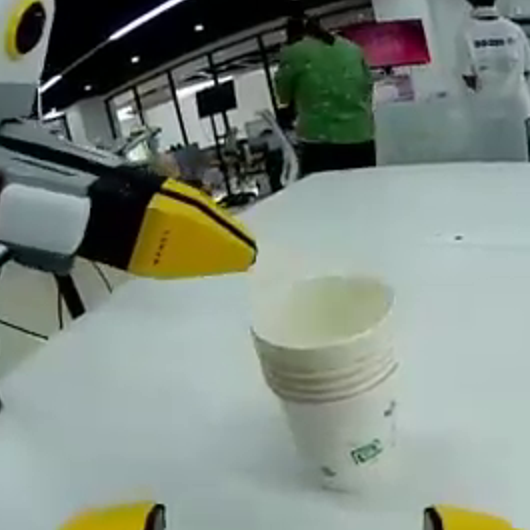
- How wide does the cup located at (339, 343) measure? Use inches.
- A grasp on the cup located at (339, 343) requires a jaw opening of about 2.5 in.
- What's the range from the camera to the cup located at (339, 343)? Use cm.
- Relative to the camera, the cup located at (339, 343) sits at a depth of 18.4 cm.
